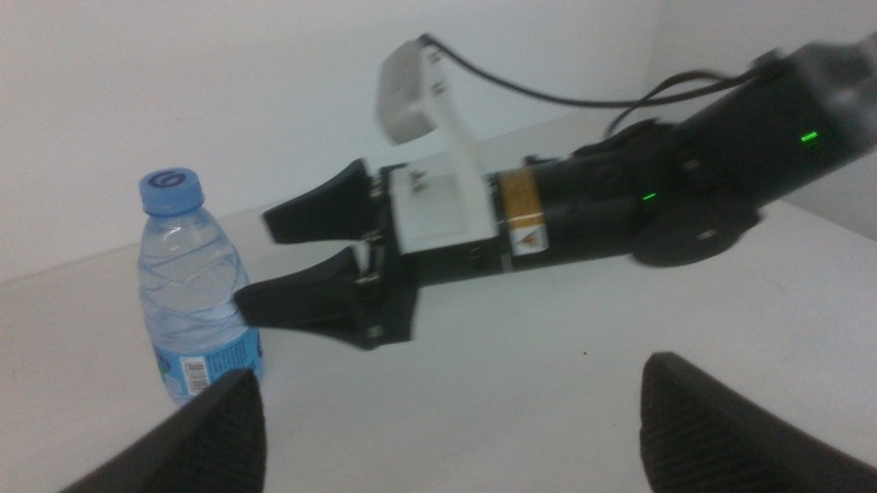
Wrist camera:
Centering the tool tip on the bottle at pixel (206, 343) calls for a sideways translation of 0.144 m left.
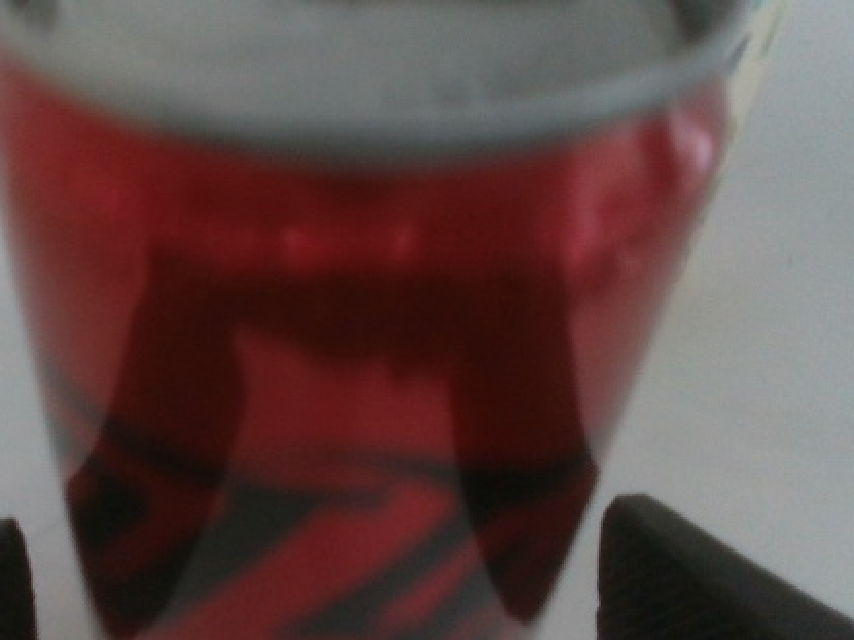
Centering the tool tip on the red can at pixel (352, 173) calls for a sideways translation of 0.018 m right.
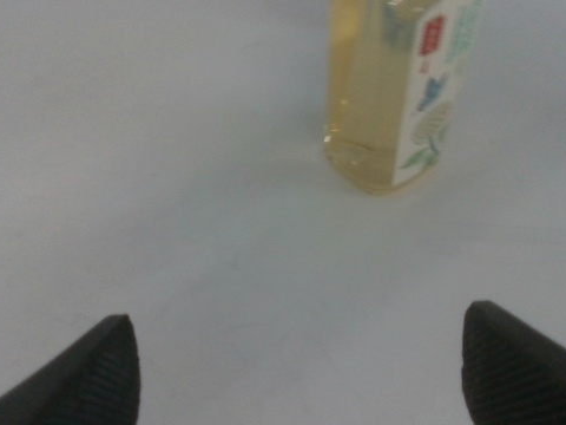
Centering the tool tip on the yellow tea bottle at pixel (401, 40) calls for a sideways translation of 0.047 m right.
